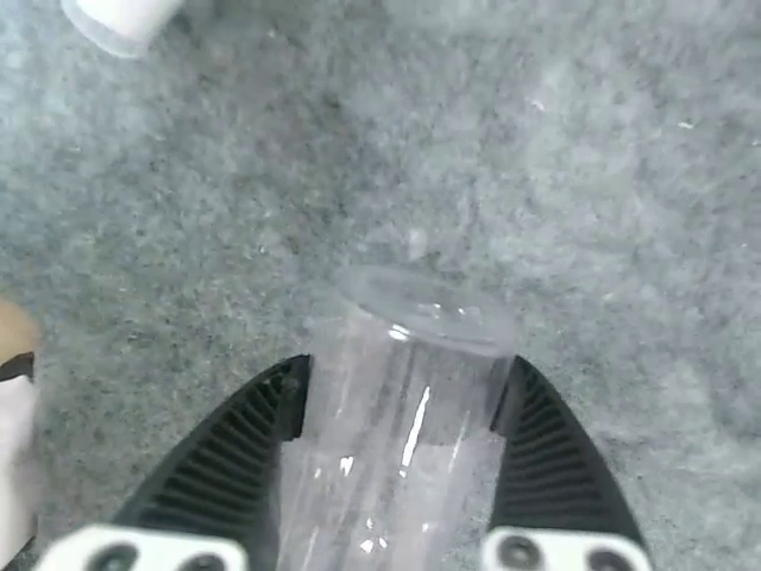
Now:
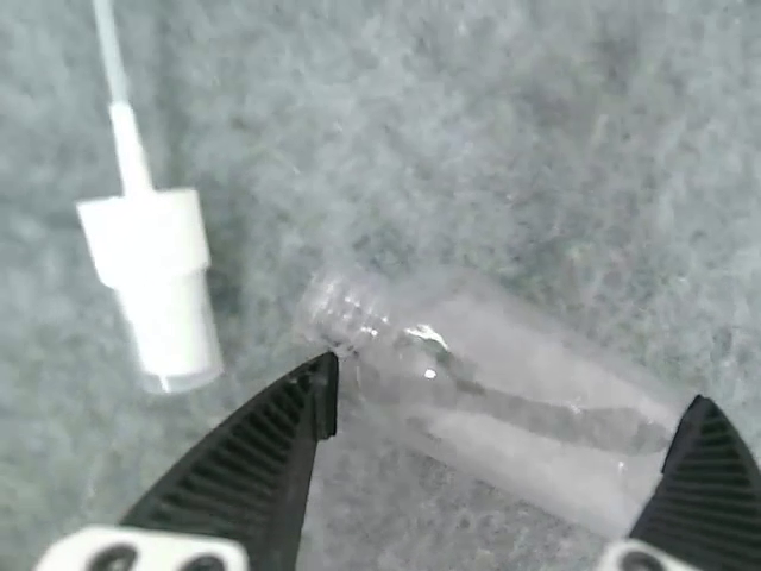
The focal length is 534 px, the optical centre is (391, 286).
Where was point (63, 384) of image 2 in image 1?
out of view
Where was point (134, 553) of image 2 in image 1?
on the gripper
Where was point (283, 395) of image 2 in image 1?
on the gripper
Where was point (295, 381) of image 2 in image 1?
on the gripper
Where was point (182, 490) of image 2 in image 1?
on the gripper
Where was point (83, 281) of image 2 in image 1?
[740, 525]
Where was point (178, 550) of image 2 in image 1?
on the gripper
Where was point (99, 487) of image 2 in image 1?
out of view
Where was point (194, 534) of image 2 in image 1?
on the gripper
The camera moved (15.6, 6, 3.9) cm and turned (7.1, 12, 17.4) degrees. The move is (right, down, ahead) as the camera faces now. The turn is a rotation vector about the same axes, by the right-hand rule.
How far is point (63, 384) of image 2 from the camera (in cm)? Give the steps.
Match in image 1: out of view, so can't triangulate
Depth ≈ 12.6 cm
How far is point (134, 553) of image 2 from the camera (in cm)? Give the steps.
Match in image 1: it moves with the camera, so can't triangulate
Depth ≈ 7.1 cm
